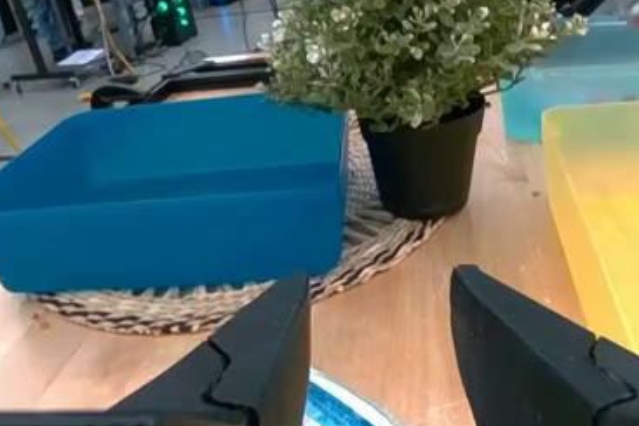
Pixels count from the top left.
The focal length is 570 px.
Please report the left/right offset of the blue tray near (221, 199) from the gripper. Use cm. Answer in JSON. Use signs: + is left.
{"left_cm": 7.1}
Advance the TCP 10 cm along its approach direction: would it remain short of the blue tray near (221, 199)? Answer in JSON.
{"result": true}
